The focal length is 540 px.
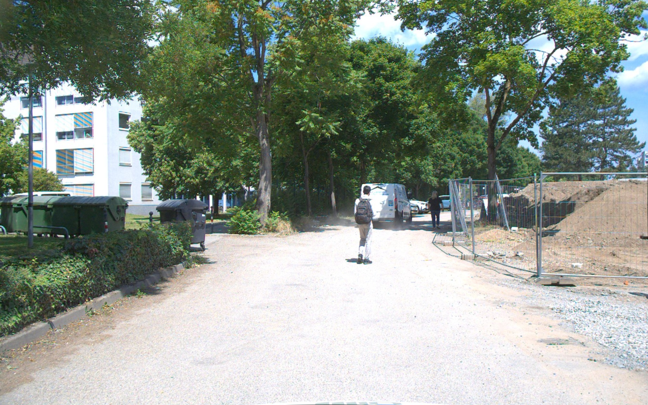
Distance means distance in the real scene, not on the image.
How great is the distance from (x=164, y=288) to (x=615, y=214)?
54.0ft

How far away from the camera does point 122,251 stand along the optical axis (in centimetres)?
838

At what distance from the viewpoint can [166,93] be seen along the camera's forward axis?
1160cm

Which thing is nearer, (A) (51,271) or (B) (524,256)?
(A) (51,271)

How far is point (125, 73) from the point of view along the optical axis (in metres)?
9.37

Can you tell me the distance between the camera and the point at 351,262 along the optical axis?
1311 cm

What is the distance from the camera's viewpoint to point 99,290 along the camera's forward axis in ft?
24.7

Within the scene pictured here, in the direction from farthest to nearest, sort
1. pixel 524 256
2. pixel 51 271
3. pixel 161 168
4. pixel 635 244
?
pixel 161 168 → pixel 635 244 → pixel 524 256 → pixel 51 271

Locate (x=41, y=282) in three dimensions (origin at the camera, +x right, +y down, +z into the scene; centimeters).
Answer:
(-314, 86, 593)

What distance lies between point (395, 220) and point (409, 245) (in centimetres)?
730

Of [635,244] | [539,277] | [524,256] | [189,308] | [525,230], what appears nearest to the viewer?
[189,308]

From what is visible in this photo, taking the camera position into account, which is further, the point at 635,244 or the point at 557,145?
the point at 557,145

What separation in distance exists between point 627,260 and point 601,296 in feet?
16.0

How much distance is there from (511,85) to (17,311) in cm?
2029

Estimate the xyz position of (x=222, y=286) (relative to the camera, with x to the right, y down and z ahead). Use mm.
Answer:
(-1882, 1456, 9599)

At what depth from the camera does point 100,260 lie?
753cm

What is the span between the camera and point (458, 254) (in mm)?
14714

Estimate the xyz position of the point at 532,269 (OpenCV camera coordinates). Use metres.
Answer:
(4.37, 1.44, 11.69)

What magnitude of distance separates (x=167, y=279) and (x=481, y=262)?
7.27 metres

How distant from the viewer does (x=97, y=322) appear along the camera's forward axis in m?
6.55

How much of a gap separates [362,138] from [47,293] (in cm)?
3006

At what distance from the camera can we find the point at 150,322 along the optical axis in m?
6.71

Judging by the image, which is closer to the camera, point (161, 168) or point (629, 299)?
point (629, 299)
